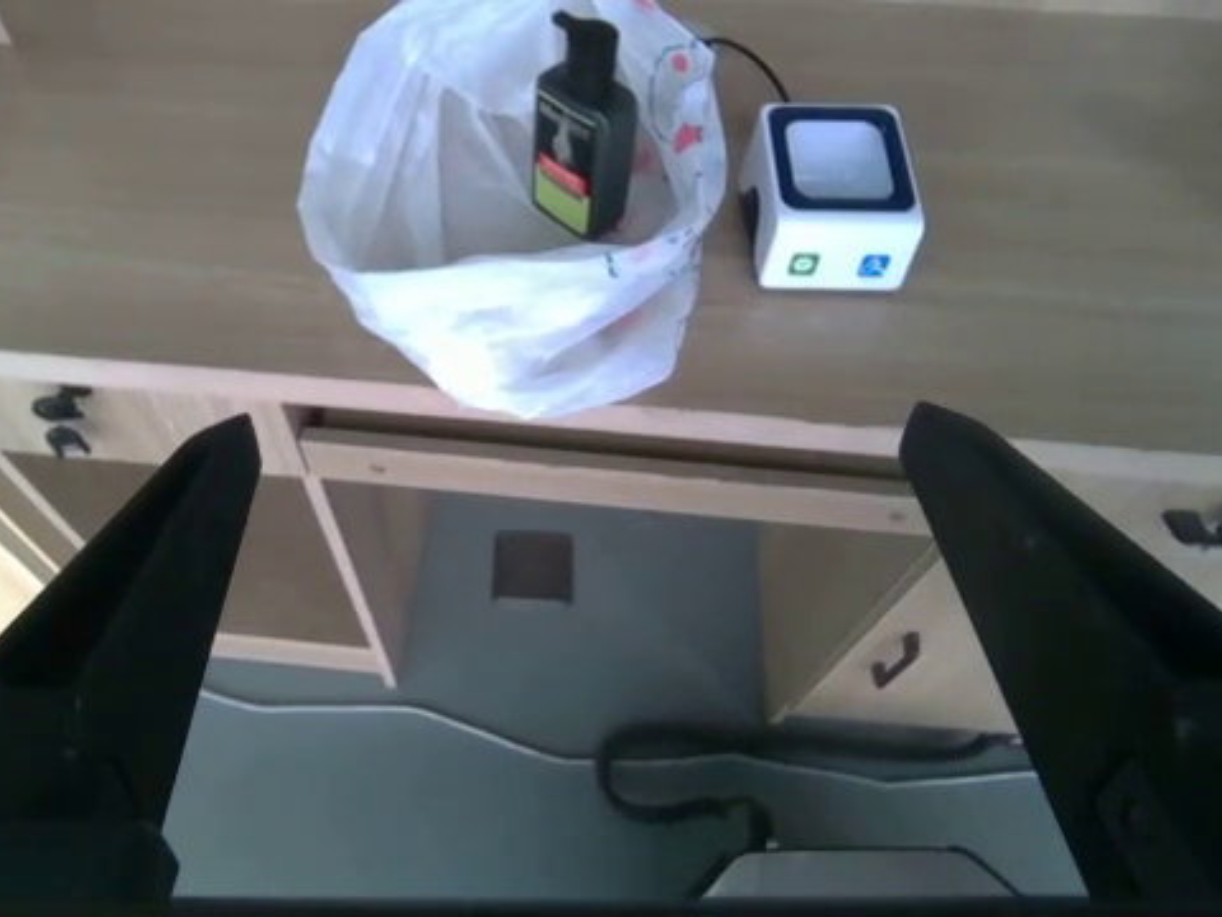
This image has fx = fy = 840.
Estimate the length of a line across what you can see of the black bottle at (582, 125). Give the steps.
Actual size ≈ 6.5 cm
Opposite edges: (535, 124), (634, 128)
Apparent size = √((634 - 535)² + (128 - 124)²) = 99 px
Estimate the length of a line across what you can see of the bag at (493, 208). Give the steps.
Actual size ≈ 26.0 cm
Opposite edges: (299, 208), (716, 208)
Apparent size = 716 - 299 = 417 px
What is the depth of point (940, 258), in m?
0.57
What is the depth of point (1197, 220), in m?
0.59
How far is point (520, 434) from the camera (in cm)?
59.9
